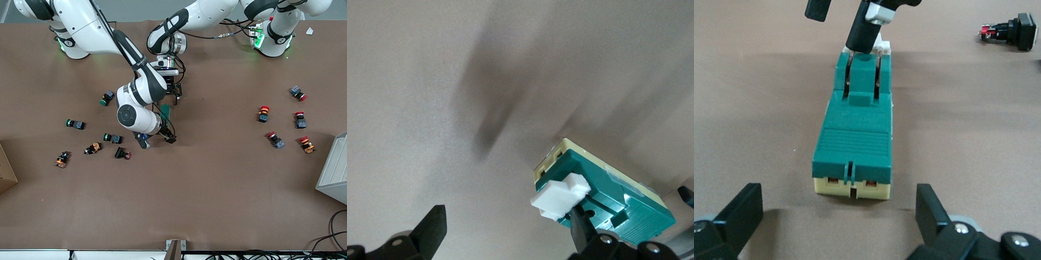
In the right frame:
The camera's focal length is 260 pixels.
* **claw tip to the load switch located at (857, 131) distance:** 4.5 centimetres.
